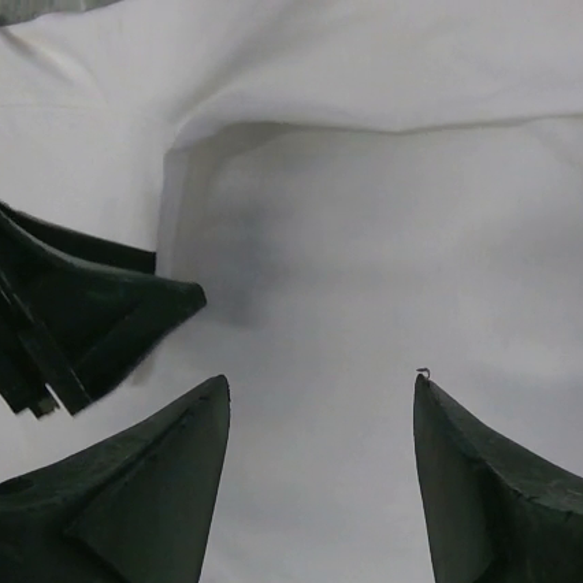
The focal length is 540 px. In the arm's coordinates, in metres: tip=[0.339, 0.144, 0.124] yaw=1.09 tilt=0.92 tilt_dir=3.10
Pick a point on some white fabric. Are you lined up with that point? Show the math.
White fabric: pixel (550, 247)
Spot straight below the gripper: (449, 350)
Offset right in the picture ≈ 0.043 m
Offset up in the picture ≈ 0.046 m
Picture right, in the arm's axes = (cos(yaw), sin(yaw)) = (cos(1.09), sin(1.09)) = (0.462, 0.887)
Picture up, in the arm's axes = (-sin(yaw), cos(yaw)) = (-0.887, 0.462)
Move = offset right × picture right + offset up × picture up = 0.043 × (0.462, 0.887) + 0.046 × (-0.887, 0.462) = (-0.021, 0.059) m
New position = tip + move = (0.339, 0.144) + (-0.021, 0.059) = (0.318, 0.203) m
Distance to move = √((-0.021)² + 0.059²) = 0.063 m
Lined up (within 0.02 m)? 0.063 ≥ 0.02, so no
